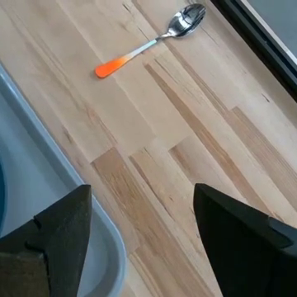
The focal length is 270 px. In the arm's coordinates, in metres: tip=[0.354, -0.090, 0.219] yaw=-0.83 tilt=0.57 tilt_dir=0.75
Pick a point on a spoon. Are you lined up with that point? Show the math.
Spoon: pixel (149, 41)
Going straight down, the gripper lands at: (129, 203)
Error right in the picture ≈ 0.027 m
Error up in the picture ≈ 0.221 m
Picture right, in the arm's axes = (cos(yaw), sin(yaw)) = (cos(-0.83), sin(-0.83)) = (0.675, -0.738)
Picture up, in the arm's axes = (-sin(yaw), cos(yaw)) = (0.738, 0.675)
Move = error right · picture right + error up · picture up = 0.027 · (0.675, -0.738) + 0.221 · (0.738, 0.675) = (0.181, 0.129) m
New position = tip + move = (0.354, -0.090) + (0.181, 0.129) = (0.535, 0.039) m
Length of the move = √(0.181² + 0.129²) = 0.222 m
Lined up (within 0.02 m)? 0.222 ≥ 0.02, so no
